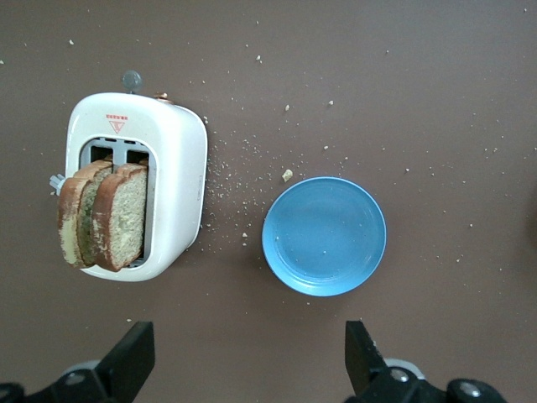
If a pan meant to centre the toaster went the wrong way, which edge of the view would the toaster drift toward, left or right?
left
If an object at the centre and the toaster were listed from right to left, would the toaster be listed before or after the centre object?
after
